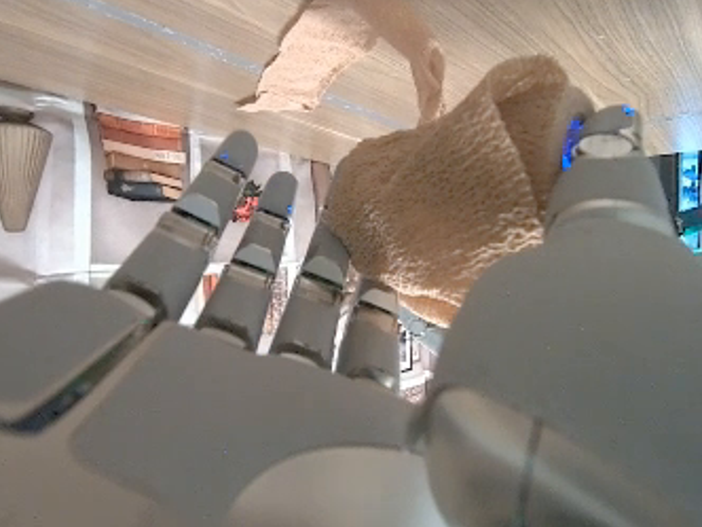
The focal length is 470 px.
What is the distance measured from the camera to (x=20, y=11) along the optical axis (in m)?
0.372

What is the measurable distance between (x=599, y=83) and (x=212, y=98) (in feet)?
1.428

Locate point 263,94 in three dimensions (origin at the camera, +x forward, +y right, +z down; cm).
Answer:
(53.2, -10.1, -18.0)

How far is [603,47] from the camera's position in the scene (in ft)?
1.365

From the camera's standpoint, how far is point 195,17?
0.377 metres

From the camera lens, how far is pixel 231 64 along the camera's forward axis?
0.469m

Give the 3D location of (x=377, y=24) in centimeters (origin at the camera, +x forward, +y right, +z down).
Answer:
(34.9, 2.0, -16.6)

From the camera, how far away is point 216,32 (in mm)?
402

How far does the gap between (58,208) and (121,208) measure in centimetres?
7.6

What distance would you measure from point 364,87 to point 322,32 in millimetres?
136

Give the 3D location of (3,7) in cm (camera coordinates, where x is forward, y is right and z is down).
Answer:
(36.6, -28.1, -19.1)

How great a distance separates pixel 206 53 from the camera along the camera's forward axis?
1.461ft

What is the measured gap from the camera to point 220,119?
25.68 inches

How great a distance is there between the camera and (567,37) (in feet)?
1.306

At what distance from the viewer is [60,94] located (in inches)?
22.07
